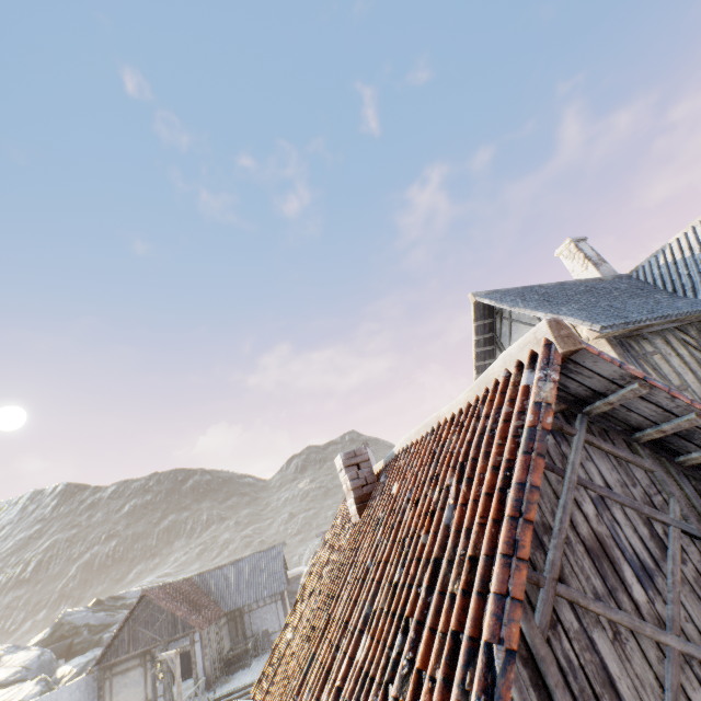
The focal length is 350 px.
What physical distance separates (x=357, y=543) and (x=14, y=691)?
99.6 feet

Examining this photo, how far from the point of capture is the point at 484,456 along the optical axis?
2.89m

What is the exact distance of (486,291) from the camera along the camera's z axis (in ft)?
35.5

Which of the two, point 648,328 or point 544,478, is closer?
point 544,478

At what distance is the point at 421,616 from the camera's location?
2.49 m

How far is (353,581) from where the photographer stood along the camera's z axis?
175 inches

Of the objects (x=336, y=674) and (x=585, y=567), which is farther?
(x=336, y=674)

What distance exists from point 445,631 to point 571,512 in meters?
1.47

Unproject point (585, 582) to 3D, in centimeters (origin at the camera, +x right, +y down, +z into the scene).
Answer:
(175, 172, 261)

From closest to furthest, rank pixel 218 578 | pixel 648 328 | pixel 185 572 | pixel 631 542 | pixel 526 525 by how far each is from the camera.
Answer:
pixel 526 525
pixel 631 542
pixel 648 328
pixel 218 578
pixel 185 572

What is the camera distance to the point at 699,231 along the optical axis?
35.9ft

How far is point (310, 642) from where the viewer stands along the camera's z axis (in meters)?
4.81

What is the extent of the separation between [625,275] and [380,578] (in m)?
14.7

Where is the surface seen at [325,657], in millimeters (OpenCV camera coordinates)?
(-272, 3386, 3863)

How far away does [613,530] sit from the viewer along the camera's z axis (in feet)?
9.43

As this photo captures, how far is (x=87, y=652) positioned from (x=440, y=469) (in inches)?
1766

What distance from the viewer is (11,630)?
7262 cm

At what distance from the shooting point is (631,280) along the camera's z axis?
12.3 metres

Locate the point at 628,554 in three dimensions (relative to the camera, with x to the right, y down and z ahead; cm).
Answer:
(221, 163, 279)

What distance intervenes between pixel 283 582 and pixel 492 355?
2472 centimetres

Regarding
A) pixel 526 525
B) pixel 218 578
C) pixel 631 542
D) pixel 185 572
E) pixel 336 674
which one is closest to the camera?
pixel 526 525

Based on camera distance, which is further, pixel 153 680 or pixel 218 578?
pixel 218 578

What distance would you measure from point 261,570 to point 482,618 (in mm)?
30969
